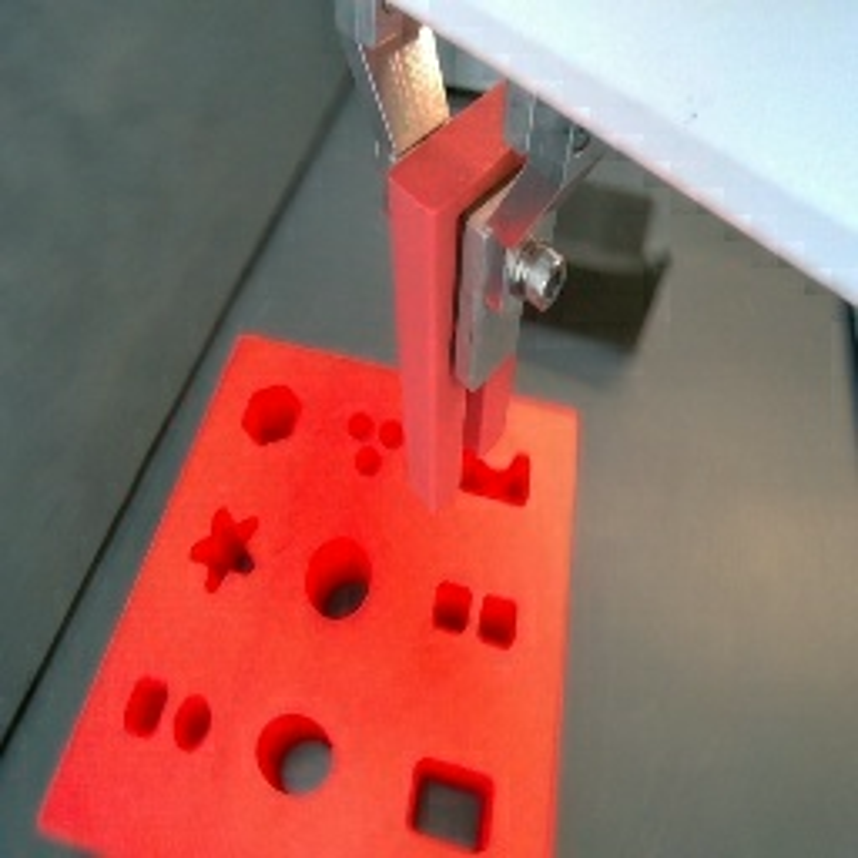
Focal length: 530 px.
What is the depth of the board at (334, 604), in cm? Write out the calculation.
Physical size ~ 23.2 cm
Edge pixels: (131, 593), (563, 618)
Apparent size = sqrt((563 - 131)**2 + (618 - 593)**2) = 433 px
Distance from the camera = focal length * physical size / apparent size = 530 * 23.2 / 433 = 28.4 cm
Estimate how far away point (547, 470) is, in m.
0.31
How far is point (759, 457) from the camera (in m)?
0.38
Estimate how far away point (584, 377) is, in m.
0.41
